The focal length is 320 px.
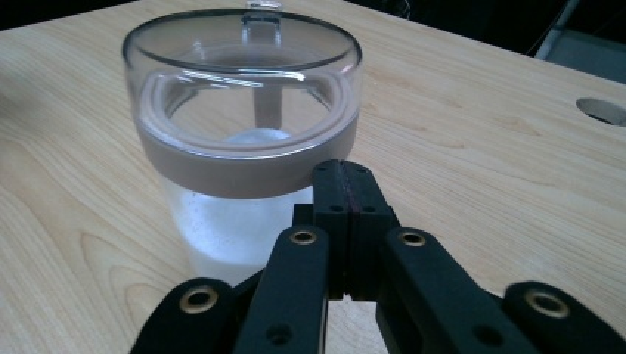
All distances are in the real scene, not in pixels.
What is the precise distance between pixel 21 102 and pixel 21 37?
138 millimetres

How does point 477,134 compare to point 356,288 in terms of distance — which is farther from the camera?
point 477,134

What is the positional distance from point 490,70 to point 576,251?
0.234 metres

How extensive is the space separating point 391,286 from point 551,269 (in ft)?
0.515

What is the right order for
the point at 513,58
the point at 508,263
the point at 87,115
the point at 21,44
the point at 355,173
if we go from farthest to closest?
the point at 513,58, the point at 21,44, the point at 87,115, the point at 508,263, the point at 355,173

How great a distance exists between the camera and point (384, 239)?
0.073 metres

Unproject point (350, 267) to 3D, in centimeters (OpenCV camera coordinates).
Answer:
(1.0, 2.3, 8.1)

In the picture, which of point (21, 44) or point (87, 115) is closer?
point (87, 115)

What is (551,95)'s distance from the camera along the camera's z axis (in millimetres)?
319

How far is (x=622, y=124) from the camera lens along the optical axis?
28.8 cm

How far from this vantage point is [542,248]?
0.609ft

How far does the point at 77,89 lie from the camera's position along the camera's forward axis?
10.73 inches

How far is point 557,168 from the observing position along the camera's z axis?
0.783ft

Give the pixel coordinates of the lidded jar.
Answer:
(244, 140)

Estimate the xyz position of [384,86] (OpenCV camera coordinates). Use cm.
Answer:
(7.0, -8.7, 30.9)

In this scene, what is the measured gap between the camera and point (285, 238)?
73mm

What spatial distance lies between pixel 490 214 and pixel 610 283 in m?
0.066

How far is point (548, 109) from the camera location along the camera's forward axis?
29.9cm
